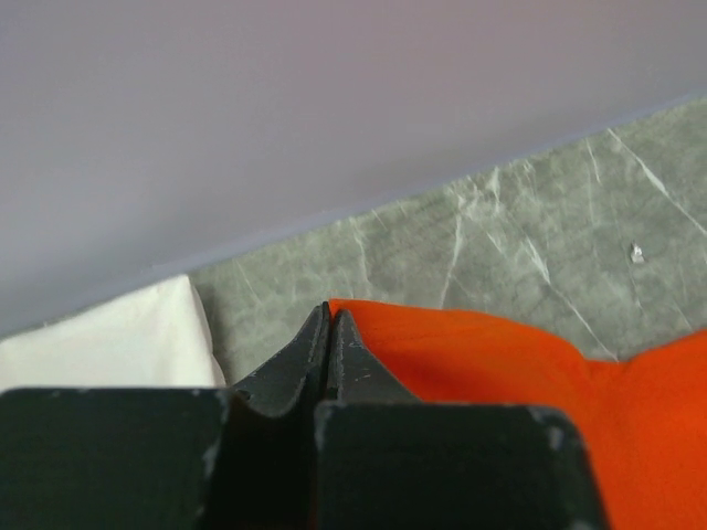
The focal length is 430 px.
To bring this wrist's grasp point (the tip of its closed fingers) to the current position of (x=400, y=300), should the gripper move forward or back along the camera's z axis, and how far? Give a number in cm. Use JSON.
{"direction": "forward", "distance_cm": 12.6}

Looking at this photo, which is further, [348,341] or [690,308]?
[690,308]

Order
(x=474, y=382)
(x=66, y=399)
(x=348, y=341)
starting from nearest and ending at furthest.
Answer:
(x=66, y=399), (x=348, y=341), (x=474, y=382)

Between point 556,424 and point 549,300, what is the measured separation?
25.6 centimetres

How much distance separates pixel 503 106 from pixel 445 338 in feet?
0.471

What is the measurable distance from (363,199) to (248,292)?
0.102 m

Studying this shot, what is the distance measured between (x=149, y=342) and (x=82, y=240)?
2.84 inches

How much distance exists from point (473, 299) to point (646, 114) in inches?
7.44

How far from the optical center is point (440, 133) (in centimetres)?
26.3

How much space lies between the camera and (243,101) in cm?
20.5

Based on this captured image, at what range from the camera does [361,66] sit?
20.7 cm

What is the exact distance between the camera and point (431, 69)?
0.718 feet

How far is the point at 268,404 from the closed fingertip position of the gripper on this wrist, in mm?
80

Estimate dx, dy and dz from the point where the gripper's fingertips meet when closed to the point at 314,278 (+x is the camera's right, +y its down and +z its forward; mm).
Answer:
(-19, -10, 138)

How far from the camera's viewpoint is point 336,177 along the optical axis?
27.5cm

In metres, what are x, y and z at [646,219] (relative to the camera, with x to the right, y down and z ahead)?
(0.191, -0.031, 0.277)

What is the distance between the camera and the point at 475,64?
0.224m

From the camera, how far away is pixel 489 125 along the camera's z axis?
0.269 metres

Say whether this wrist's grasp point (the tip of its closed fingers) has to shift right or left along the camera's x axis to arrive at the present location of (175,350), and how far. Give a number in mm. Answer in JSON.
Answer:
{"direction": "left", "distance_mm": 96}

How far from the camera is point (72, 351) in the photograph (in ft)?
0.849

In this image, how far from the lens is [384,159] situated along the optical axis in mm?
273

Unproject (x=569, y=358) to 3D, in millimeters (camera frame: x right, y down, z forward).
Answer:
(119, 49, 234)

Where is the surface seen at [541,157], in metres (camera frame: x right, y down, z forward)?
(0.133, -0.077, 0.300)

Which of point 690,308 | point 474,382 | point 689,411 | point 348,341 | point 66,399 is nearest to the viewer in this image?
point 66,399

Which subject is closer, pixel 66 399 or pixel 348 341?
pixel 66 399
